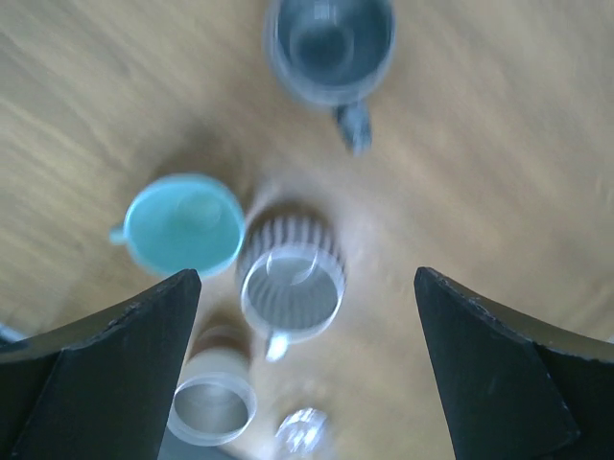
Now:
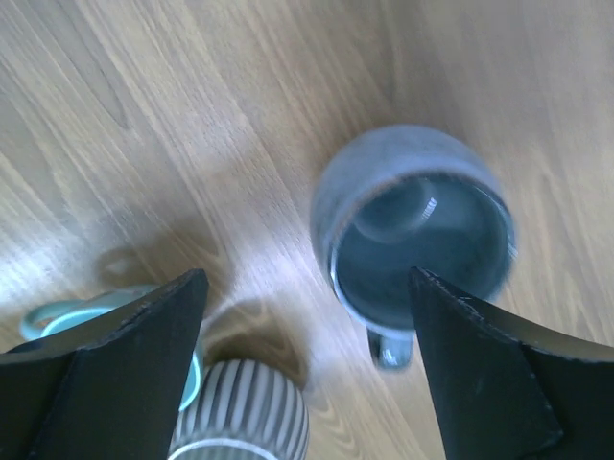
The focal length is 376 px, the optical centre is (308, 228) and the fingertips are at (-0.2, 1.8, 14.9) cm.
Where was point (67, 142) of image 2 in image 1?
[94, 105]
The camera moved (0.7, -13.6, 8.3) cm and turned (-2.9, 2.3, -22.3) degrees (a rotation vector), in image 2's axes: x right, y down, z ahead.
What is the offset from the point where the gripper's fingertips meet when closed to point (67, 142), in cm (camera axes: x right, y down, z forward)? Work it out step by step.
Match in image 1: (94, 105)
Lens distortion: small
Corrected for the turn = (94, 105) rotated by (2.9, -2.3, 22.3) degrees = (139, 2)
Shift in y = 2 − 142 = -140 px
Pixels from centre = 2 − 228 = -226 px
Depth = (focal length × move down − pixels from centre × move ahead) / shift = (376 × (-13.6) − (-226) × 8.3) / (-140) = (-5113.6 − (-1875.8)) / (-140) = -3237.8 / (-140) = 23.1 cm
Right of the camera ≈ -15.0 cm
Down from the camera ≈ -5.3 cm
Offset = (right, down, depth) − fingertips = (-15.0, -5.3, 23.1) − (-0.2, 1.8, 14.9) = (-14.8, -7.1, 8.2) cm
Between the fingers? no
